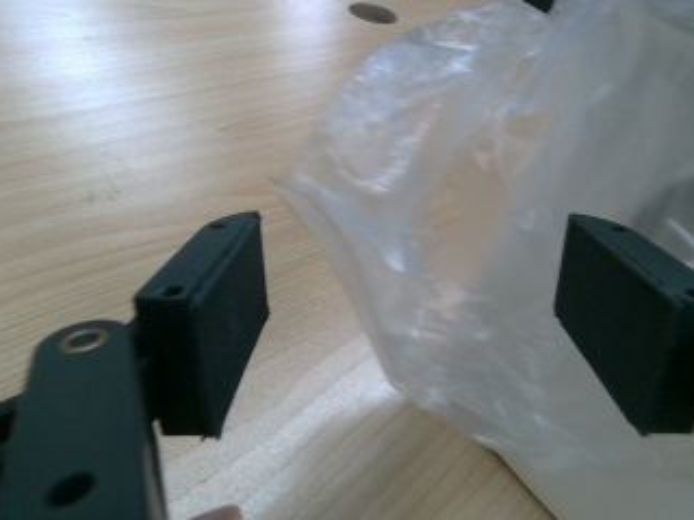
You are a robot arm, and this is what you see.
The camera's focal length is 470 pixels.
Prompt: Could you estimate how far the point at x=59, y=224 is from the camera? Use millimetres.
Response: About 221 millimetres

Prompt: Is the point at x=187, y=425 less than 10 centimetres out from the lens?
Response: Yes

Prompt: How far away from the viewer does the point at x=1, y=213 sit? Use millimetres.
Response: About 220 millimetres

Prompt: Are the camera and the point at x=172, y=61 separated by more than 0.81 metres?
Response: No

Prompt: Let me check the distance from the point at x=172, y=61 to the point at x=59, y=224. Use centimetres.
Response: About 16.5 centimetres

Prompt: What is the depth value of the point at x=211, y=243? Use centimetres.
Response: About 9.4 centimetres

